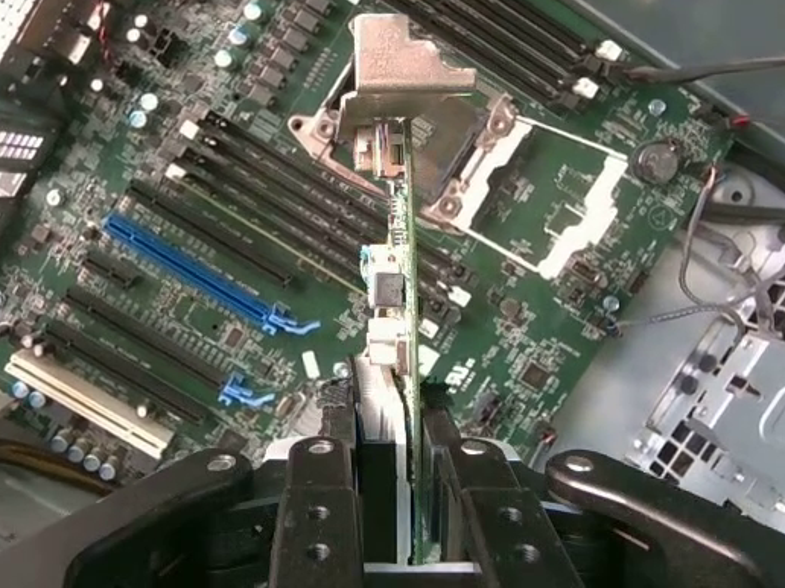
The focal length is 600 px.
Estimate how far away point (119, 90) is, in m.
0.289
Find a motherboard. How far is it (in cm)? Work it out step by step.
Position in the image: (171, 306)
Opposite edges: (67, 77), (578, 377)
Span in pixels = √((578 − 67)² + (377 − 77)²) = 593 px
Physical span ≈ 29.3 cm
Depth = focal length × physical span / span in pixels = 600 × 29.3 / 593 = 29.6 cm
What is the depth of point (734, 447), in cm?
22.8
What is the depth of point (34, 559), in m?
0.077
